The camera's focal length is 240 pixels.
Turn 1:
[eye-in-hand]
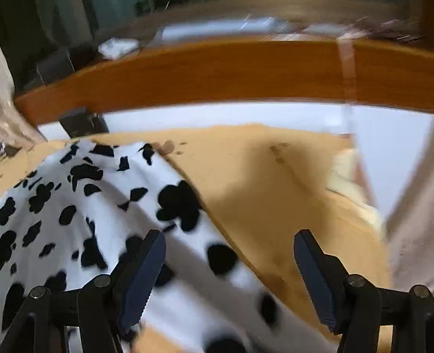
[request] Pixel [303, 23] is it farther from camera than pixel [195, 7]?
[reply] no
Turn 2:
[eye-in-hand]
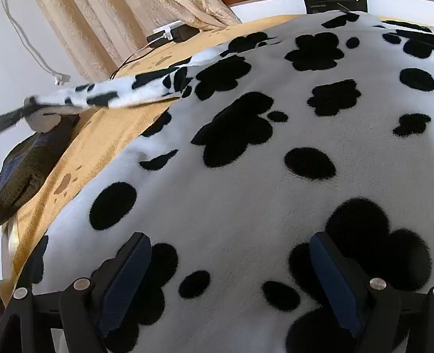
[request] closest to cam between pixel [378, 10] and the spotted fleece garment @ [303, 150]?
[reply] the spotted fleece garment @ [303, 150]
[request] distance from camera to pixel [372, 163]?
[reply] 0.12 m
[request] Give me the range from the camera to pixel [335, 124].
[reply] 0.15 m
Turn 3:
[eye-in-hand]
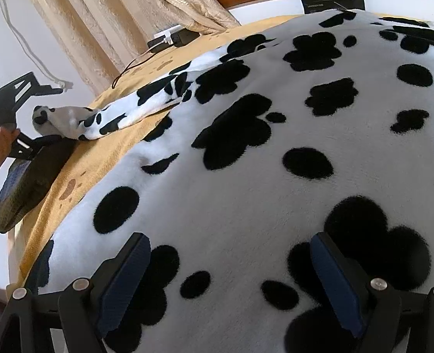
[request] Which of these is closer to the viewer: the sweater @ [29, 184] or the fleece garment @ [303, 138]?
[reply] the fleece garment
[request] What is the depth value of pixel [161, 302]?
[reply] 0.12 m
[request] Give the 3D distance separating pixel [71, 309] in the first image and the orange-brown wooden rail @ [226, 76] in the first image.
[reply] 0.37 m
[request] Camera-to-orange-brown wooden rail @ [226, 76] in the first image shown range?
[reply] 0.37 m
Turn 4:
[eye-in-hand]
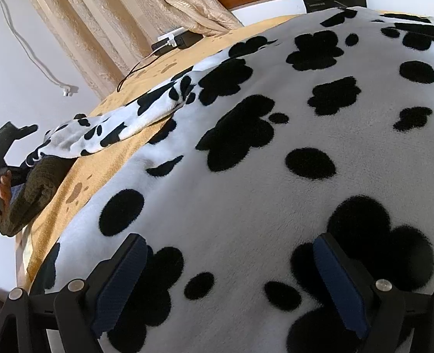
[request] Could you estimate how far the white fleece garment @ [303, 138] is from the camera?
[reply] 0.15 m
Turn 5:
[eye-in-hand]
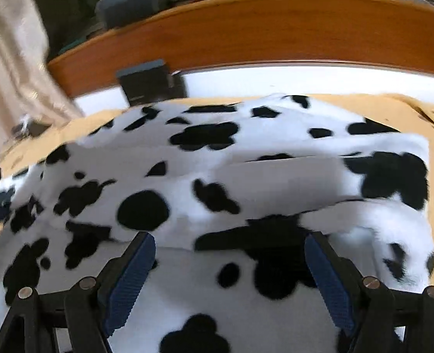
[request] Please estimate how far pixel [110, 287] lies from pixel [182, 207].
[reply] 0.10 m
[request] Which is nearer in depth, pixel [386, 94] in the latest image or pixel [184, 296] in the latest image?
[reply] pixel [184, 296] in the latest image
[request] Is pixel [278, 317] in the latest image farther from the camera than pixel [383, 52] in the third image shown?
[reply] no
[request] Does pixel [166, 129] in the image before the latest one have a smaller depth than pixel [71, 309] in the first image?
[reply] no
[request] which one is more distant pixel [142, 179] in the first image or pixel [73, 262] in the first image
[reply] pixel [142, 179] in the first image
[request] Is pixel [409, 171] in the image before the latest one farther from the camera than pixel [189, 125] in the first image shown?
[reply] no
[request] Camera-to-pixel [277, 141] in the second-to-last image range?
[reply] 0.16 m
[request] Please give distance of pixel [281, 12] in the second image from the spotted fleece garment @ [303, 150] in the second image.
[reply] 0.41 m
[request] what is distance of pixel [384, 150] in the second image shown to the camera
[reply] 0.12 m
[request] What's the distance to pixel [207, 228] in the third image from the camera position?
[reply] 0.14 m
